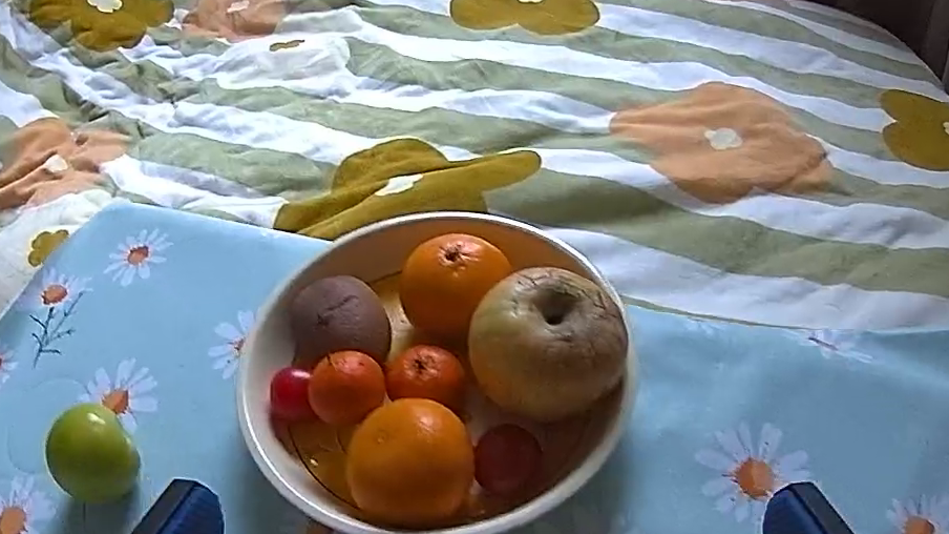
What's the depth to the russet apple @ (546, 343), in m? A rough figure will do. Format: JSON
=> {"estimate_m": 0.27}
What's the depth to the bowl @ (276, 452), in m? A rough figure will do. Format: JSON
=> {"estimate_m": 0.29}
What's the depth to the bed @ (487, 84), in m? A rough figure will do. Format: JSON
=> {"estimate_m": 0.87}
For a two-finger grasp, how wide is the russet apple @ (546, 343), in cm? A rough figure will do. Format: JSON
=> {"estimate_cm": 7}
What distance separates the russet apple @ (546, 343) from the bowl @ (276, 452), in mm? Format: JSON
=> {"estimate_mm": 137}
